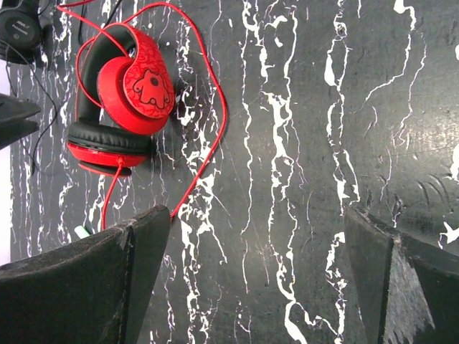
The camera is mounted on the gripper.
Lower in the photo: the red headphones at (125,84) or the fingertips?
The fingertips
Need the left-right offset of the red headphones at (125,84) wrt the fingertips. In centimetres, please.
Left by 13.7 cm
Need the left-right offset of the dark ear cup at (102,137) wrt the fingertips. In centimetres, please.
Left by 17.1 cm
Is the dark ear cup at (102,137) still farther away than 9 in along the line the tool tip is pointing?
No
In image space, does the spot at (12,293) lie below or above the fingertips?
Below
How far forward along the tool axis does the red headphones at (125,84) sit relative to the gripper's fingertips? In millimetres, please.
193 mm
